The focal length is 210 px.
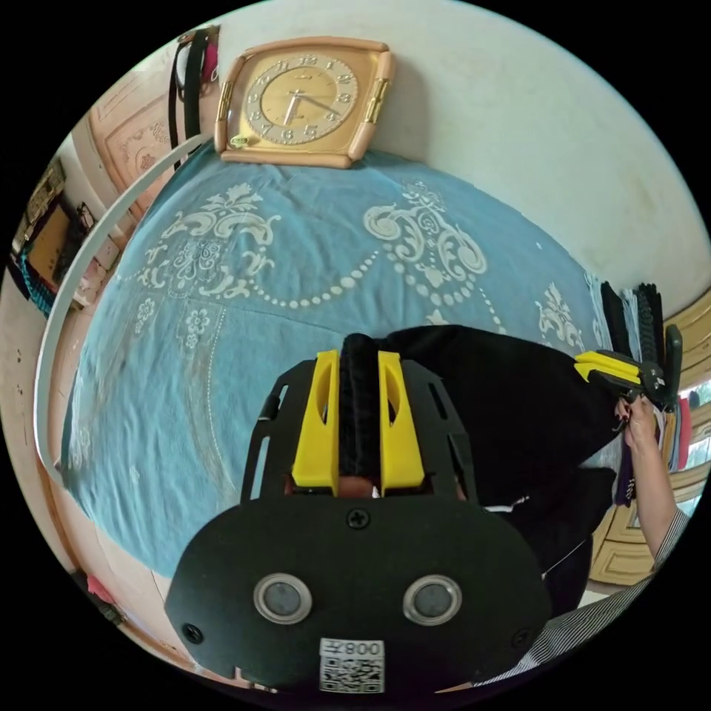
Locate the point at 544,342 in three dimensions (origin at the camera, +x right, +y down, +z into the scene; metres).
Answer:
(0.429, -0.044, 0.361)

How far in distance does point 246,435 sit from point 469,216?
2.149 feet

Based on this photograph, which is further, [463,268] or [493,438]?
[463,268]

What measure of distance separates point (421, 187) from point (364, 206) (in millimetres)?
206

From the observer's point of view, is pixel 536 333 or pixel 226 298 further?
pixel 536 333

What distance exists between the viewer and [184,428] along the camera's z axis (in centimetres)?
21.3

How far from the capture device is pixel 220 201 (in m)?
0.313

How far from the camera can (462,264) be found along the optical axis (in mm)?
362

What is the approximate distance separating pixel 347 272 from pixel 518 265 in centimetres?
45.0

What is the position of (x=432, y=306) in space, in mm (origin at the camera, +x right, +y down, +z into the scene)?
(122, -89, 322)

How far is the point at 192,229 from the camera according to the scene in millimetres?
287

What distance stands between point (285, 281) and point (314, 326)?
0.291 ft

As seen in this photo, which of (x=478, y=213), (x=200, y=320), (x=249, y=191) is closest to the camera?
(x=200, y=320)

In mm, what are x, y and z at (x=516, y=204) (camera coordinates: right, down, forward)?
(555, -550, 468)

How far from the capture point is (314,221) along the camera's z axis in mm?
329

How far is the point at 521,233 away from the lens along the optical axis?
45.1cm

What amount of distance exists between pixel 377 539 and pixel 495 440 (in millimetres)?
328

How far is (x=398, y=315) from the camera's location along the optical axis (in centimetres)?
30.7

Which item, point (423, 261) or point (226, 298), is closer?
point (226, 298)

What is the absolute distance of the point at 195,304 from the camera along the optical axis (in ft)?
0.845

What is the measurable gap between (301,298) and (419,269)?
0.689 feet

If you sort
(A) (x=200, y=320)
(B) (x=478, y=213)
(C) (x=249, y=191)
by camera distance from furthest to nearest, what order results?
(B) (x=478, y=213) > (C) (x=249, y=191) > (A) (x=200, y=320)

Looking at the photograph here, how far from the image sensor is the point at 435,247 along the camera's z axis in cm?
36.0
